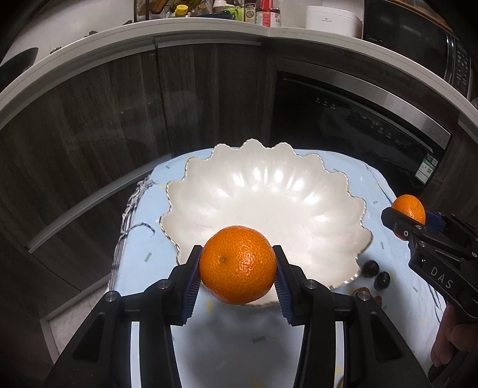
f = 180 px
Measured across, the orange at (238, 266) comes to 4.4 cm.
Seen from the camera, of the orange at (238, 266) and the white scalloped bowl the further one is the white scalloped bowl.
